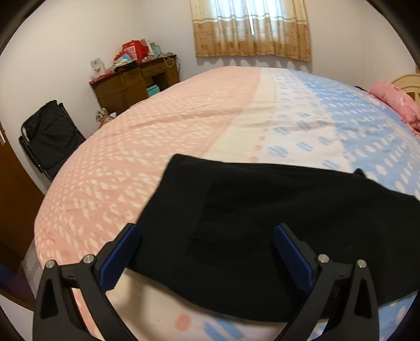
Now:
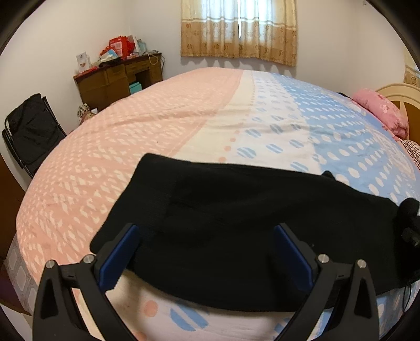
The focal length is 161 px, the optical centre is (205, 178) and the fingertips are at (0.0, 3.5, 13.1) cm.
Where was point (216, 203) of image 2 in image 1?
[254, 208]
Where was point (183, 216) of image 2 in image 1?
[220, 224]
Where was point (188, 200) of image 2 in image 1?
[225, 205]
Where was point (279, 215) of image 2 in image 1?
[315, 216]
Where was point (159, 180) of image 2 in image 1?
[191, 184]
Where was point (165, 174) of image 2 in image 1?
[198, 177]
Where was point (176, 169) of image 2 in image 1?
[210, 170]
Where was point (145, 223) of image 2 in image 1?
[180, 230]
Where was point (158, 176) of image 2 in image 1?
[190, 180]
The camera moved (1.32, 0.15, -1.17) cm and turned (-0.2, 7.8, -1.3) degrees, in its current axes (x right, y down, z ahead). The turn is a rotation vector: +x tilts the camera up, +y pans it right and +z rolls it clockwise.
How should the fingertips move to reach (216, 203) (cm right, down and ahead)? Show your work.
Same point in image 1: (254, 208)
Lens distortion: too large to triangulate
Depth by eye ≈ 15.1 cm
Right of the camera = (x - centre x) * depth / focal length = (216 - 205) * 15.1 / 161 = 1.0 cm
Down from the camera = (y - centre y) * depth / focal length = (203 - 178) * 15.1 / 161 = 2.3 cm
Offset = (right, down, depth) - fingertips = (1.0, 2.3, 15.1) - (0.0, 3.5, 13.1) = (1.0, -1.2, 2.0) cm
Between the fingers? no
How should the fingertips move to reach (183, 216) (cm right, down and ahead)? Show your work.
Same point in image 1: (220, 224)
Lens distortion: small
Without the rotation = (220, 224) rotated by (0.2, -7.8, 1.3) degrees = (197, 223)
Parallax in x = 197 - 183 = 14 px
Pixels from centre = 197 - 205 = -8 px
Depth = (focal length * move right - pixels from centre * move ahead) / parallax = (161 * 1.32 - (-8) * (-1.17)) / 14 = (212.52 - 9.36) / 14 = 203.16 / 14 = 14.5 cm
Right of the camera ≈ -2.0 cm
Down from the camera ≈ 3.6 cm
Offset = (right, down, depth) - fingertips = (-2.0, 3.6, 14.5) - (0.0, 3.5, 13.1) = (-2.0, 0.1, 1.4) cm
Between the fingers? maybe
